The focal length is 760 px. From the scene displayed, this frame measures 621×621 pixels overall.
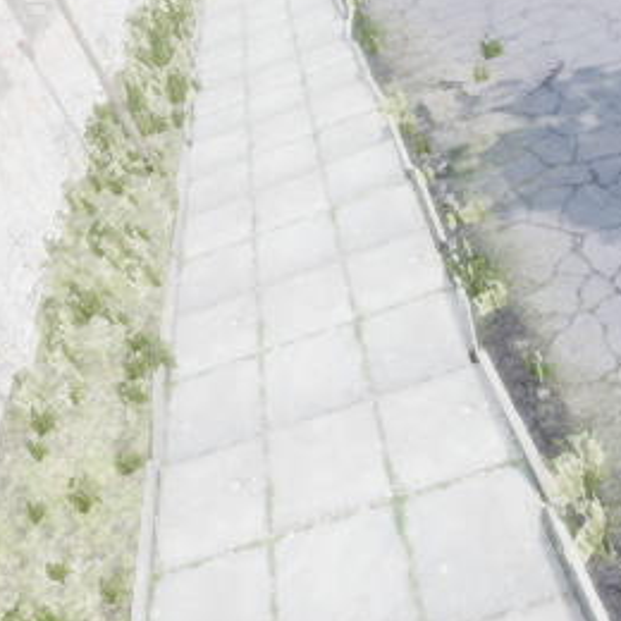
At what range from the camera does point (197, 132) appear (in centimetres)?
1207

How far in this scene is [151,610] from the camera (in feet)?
20.5

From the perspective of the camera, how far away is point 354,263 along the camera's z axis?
8.24m

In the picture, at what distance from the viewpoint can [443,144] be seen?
365 inches

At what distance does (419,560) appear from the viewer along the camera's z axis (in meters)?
5.74

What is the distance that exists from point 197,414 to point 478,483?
278cm

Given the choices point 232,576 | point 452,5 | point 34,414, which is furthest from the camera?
point 452,5

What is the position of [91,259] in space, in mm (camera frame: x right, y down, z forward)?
(-2952, -757, 10330)

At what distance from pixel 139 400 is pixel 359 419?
7.74ft

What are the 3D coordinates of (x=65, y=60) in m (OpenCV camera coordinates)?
(-4.47, -4.57, 13.23)

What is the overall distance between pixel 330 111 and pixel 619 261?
17.2 feet

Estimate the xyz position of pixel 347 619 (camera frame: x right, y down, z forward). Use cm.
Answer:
(24, 197, 564)

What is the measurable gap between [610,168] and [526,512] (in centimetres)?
390

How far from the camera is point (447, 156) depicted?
29.7 ft

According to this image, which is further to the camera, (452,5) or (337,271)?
(452,5)

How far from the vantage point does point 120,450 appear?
24.8 ft

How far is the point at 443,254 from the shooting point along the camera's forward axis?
7.13 m

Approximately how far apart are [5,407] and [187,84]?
22.5ft

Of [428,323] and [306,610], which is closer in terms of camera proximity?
[306,610]

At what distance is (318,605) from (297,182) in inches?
215

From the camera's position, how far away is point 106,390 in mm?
8255

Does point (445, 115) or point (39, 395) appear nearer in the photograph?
point (39, 395)

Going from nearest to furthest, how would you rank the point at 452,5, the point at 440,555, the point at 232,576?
the point at 440,555, the point at 232,576, the point at 452,5
